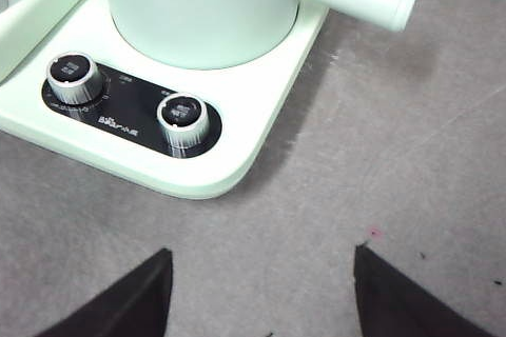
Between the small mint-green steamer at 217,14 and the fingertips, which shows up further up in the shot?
the small mint-green steamer at 217,14
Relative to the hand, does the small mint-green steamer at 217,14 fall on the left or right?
left
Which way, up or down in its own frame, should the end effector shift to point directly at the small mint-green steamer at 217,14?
up
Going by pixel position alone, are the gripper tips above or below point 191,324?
above
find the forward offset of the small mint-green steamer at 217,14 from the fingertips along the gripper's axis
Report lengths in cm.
approximately 22.1 centimeters
